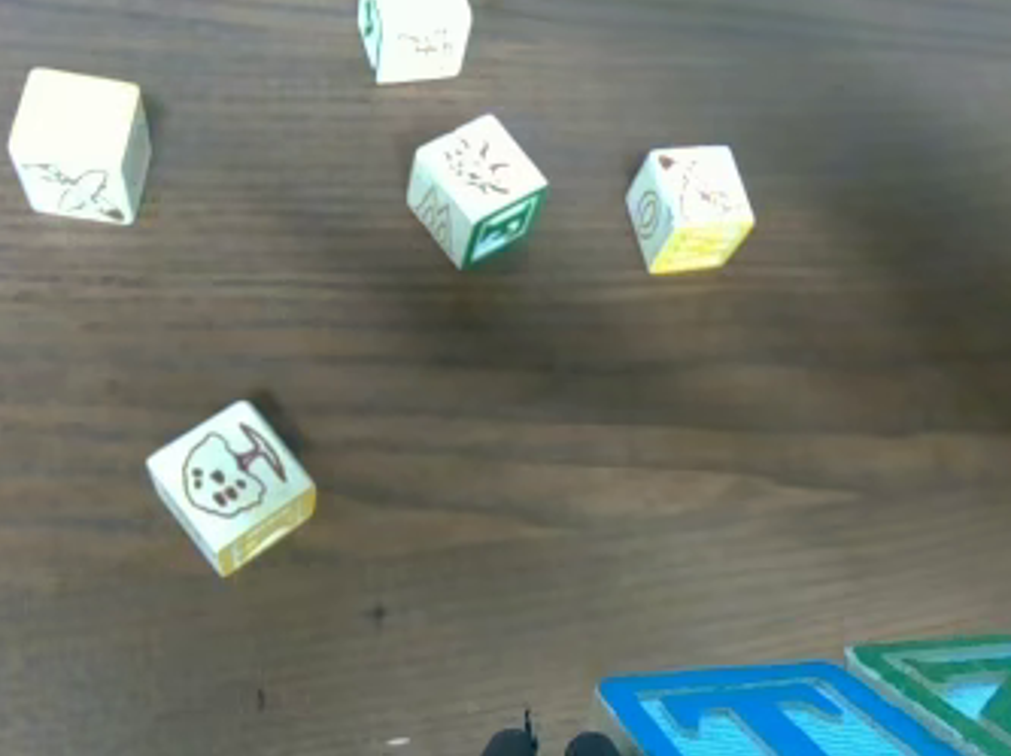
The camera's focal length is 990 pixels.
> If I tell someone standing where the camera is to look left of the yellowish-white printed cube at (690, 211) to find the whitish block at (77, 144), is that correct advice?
yes
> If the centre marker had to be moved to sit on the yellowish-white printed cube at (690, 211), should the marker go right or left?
right
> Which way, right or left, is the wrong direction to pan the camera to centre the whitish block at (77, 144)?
right
